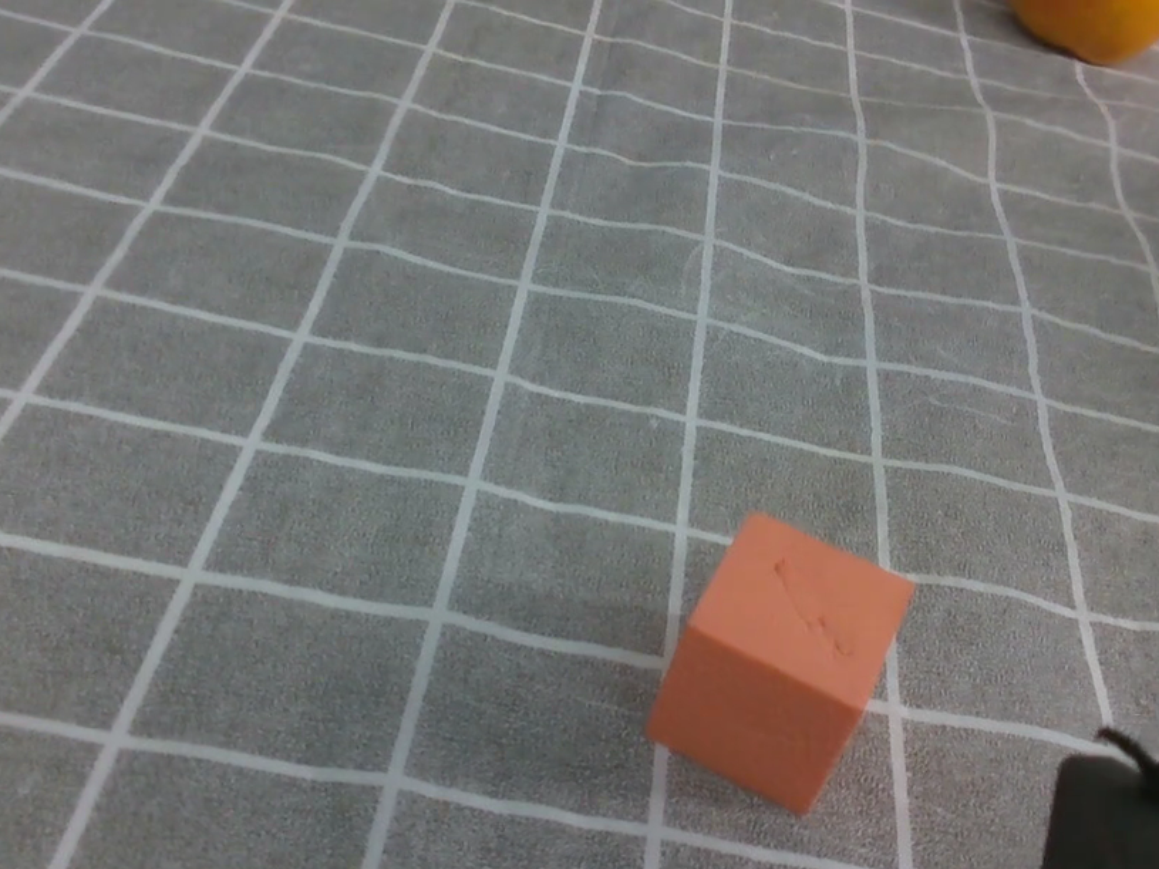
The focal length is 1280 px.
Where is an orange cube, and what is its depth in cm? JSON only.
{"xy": [781, 660], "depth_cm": 22.3}
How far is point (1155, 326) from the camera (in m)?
0.394
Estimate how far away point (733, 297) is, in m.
0.354
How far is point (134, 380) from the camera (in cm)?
28.2
